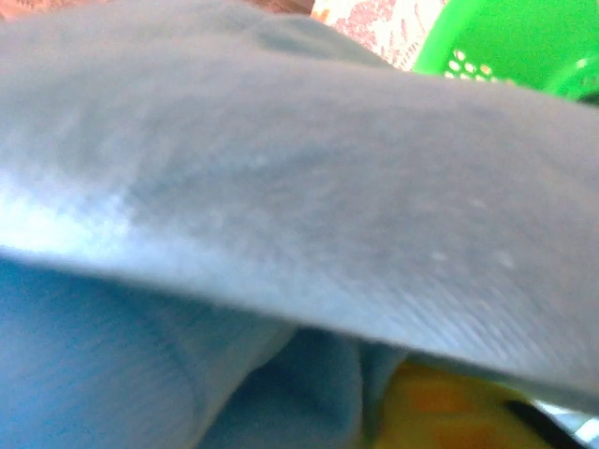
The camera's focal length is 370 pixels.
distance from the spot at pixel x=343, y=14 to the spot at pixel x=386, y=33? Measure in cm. 13.0
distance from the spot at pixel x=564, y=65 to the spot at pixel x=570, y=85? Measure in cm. 1.5
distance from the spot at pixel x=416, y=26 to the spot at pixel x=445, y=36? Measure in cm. 18.8
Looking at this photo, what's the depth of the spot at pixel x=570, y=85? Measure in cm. 24.7
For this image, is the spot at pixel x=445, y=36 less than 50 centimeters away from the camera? Yes.
